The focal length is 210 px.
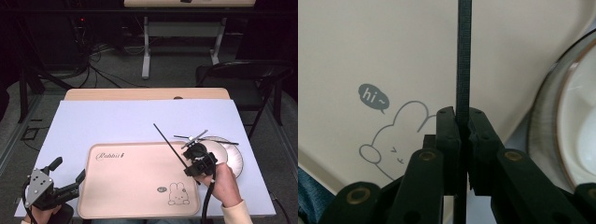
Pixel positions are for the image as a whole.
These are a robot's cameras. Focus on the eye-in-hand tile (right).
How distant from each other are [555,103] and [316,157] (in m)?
0.20

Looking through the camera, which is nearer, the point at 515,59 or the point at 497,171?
the point at 497,171

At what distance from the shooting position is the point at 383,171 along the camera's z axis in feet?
0.59

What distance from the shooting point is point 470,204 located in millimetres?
176

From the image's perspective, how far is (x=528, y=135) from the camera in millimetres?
148

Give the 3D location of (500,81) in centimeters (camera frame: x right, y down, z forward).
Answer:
(4.5, -2.6, 17.2)

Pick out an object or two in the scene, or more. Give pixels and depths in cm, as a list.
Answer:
- beige tray [337,54]: 18.4 cm
- thin black chopstick [463,54]: 8.4 cm
- white plate [543,126]: 12.0 cm

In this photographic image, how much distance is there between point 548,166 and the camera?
12.7 centimetres

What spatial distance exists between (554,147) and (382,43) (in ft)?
0.52

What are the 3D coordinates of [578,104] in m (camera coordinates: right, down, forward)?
(0.085, -0.005, 0.134)

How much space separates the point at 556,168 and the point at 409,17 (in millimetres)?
162

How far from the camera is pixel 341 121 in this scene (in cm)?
18.4

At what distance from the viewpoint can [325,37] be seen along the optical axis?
18.5 centimetres

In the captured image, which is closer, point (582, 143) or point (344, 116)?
point (582, 143)

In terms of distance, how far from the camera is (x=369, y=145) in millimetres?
182

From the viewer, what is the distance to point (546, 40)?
16.8 centimetres

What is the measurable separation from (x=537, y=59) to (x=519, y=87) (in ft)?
0.09

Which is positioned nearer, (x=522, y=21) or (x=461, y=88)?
(x=461, y=88)
